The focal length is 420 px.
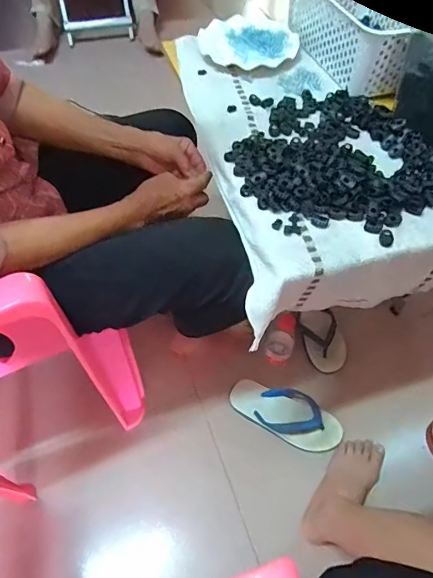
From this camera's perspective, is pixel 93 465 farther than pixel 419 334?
No

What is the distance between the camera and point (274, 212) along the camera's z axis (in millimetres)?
544

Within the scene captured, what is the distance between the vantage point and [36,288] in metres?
0.521

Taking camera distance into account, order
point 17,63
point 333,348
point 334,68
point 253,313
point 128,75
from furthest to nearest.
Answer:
1. point 128,75
2. point 17,63
3. point 333,348
4. point 334,68
5. point 253,313

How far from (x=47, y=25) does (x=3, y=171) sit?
1352 mm

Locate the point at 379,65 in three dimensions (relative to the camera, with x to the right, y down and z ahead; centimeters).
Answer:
(24.8, -33.9, 64.5)

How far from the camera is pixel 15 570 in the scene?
29.00 inches

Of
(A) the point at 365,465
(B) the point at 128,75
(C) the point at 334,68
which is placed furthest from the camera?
(B) the point at 128,75

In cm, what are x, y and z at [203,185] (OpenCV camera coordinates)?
(-2.0, -15.8, 64.9)

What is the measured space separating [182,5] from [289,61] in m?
1.767

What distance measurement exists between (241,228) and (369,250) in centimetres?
16.2

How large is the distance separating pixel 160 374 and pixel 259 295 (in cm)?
49.7

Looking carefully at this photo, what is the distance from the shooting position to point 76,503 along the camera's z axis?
2.646 feet

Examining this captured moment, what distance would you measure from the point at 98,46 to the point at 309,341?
4.663ft

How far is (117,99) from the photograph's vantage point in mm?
1762

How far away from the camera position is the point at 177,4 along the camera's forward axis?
2114 millimetres

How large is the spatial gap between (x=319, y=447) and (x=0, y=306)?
25.51 inches

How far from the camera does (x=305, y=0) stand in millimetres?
717

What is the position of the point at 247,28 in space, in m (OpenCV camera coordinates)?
(0.057, -0.477, 0.780)

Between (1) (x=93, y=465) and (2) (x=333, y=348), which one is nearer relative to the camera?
(1) (x=93, y=465)

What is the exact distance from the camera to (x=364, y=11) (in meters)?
0.815

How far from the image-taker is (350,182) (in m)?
0.541

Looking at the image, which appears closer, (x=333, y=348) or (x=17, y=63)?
(x=333, y=348)
